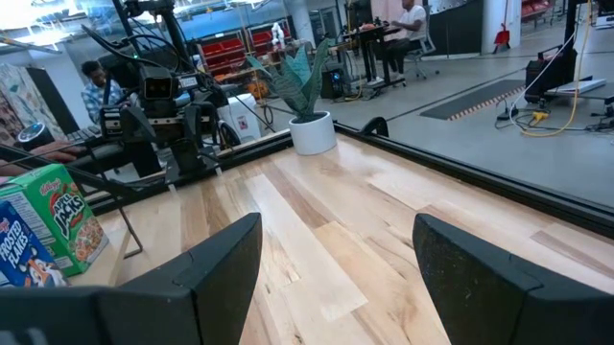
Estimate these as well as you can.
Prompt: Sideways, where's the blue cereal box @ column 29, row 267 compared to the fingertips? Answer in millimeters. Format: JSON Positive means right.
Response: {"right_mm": -253}

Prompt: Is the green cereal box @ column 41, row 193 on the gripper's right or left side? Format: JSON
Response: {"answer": "left"}

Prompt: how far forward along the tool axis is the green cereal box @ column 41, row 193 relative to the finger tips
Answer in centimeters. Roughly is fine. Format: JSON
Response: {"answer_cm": 22}

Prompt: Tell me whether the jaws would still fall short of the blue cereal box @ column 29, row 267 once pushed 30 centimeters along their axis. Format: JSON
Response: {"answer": false}

